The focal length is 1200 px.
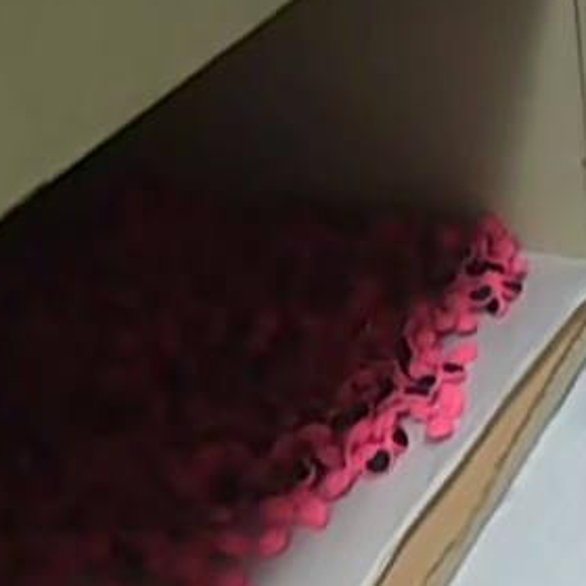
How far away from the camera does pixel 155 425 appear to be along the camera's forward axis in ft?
1.497

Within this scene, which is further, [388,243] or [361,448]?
[388,243]

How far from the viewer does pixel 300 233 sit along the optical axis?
21.62 inches

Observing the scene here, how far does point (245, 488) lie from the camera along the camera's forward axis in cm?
42.3

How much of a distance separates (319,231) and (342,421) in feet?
0.428

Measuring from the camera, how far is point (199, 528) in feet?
1.350

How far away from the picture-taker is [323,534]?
40.6 centimetres

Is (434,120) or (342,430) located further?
(434,120)

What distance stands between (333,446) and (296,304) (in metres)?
0.086

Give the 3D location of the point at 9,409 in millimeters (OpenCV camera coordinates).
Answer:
(-111, 45, 478)

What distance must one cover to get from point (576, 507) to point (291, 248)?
7.11 inches

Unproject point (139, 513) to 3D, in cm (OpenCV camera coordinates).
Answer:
(-5.3, 7.7, 42.3)

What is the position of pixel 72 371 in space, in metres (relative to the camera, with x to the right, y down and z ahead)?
(-0.089, 0.031, 0.490)

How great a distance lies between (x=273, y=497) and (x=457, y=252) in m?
0.147

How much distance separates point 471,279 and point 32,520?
0.197 meters

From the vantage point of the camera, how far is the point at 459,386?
1.480 ft

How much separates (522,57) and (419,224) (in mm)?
92

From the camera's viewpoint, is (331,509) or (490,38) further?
(490,38)

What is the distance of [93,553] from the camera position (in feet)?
1.362

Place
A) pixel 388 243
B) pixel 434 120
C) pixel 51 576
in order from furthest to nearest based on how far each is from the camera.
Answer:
1. pixel 434 120
2. pixel 388 243
3. pixel 51 576

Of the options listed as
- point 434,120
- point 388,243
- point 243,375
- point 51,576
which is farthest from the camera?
point 434,120

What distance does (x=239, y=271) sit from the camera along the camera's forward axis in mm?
530

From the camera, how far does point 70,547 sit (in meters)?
0.420
